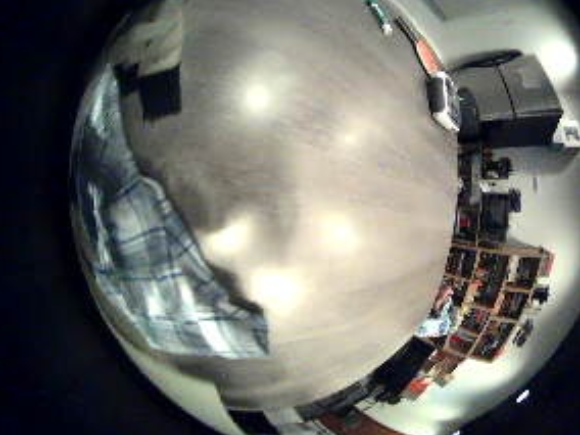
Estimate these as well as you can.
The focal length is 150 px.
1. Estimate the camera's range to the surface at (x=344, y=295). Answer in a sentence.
The surface at (x=344, y=295) sits 7.6 inches from the camera.
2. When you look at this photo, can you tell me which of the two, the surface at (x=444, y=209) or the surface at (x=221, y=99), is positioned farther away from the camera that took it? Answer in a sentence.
When the surface at (x=444, y=209) and the surface at (x=221, y=99) are compared by camera distance, the farther is the surface at (x=444, y=209).
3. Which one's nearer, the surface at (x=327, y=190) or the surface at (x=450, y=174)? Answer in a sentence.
Measured from the camera, the closer of the surface at (x=327, y=190) and the surface at (x=450, y=174) is the surface at (x=327, y=190).
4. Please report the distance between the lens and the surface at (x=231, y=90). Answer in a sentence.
The surface at (x=231, y=90) sits 4.4 inches from the camera.
